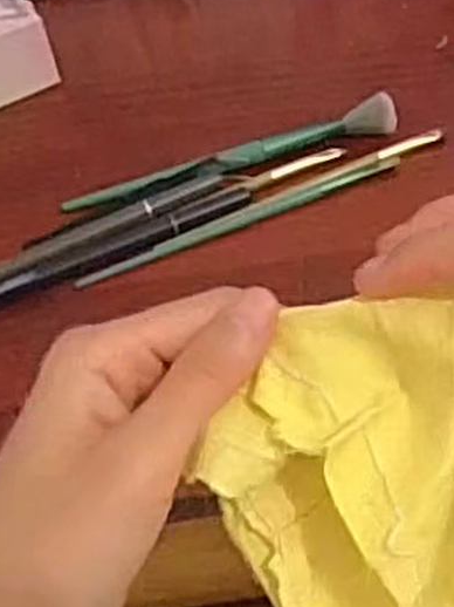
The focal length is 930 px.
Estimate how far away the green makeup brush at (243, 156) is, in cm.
43.0
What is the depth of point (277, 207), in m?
0.408
